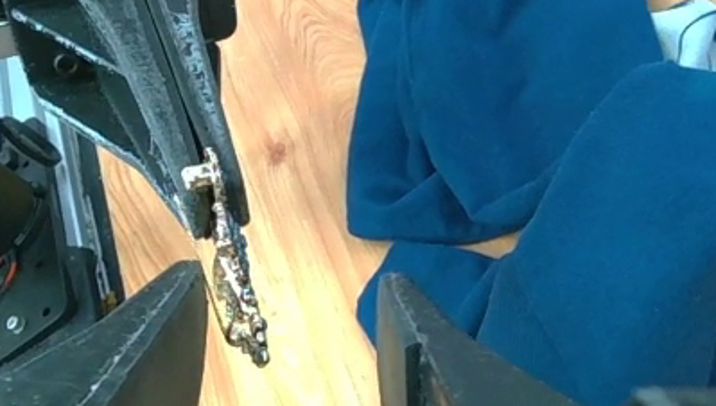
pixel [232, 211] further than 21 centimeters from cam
No.
